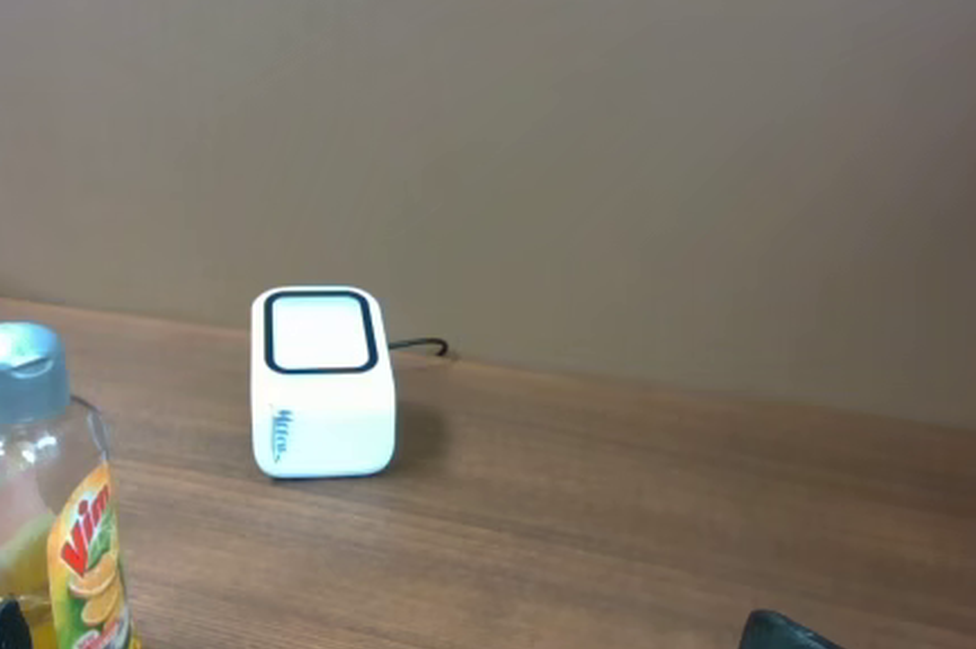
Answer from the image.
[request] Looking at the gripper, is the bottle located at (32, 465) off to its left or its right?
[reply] Left.
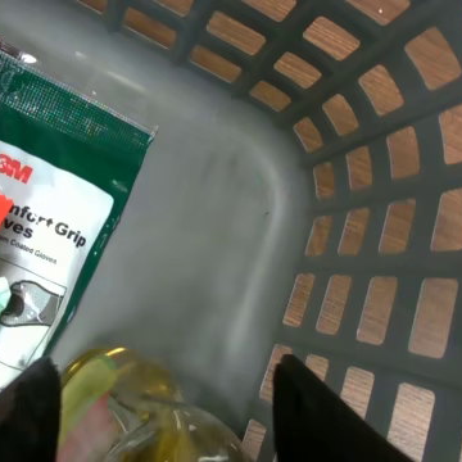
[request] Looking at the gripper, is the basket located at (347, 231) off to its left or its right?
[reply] Right.
